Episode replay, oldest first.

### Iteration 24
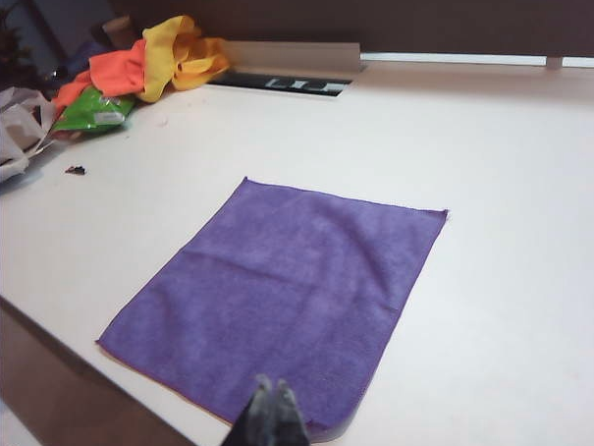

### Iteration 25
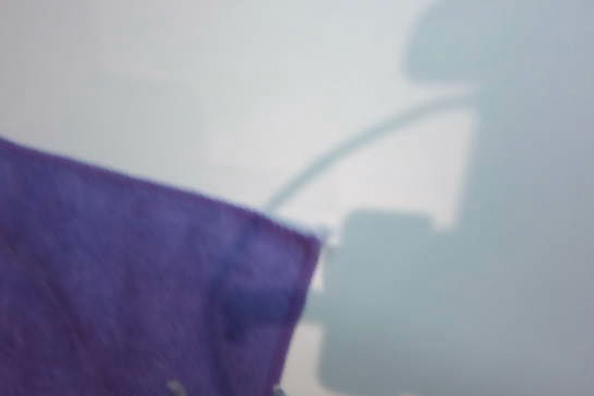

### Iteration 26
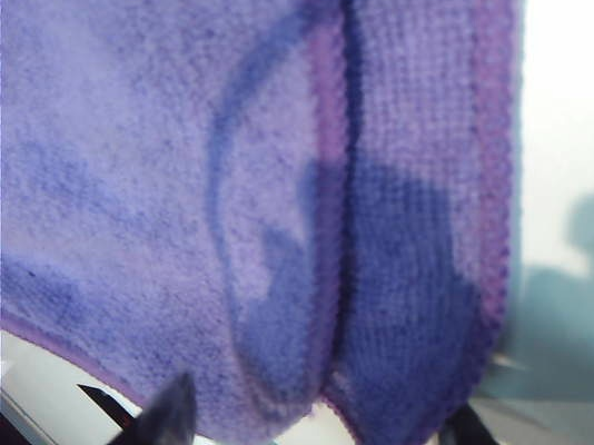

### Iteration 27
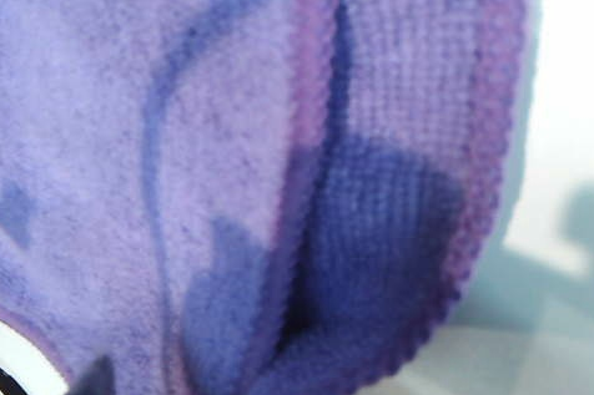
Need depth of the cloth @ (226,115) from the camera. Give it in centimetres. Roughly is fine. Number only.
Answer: 9
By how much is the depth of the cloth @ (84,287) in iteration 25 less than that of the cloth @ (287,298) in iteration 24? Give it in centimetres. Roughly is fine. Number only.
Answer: 27
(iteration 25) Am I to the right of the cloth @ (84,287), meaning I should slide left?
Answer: Yes.
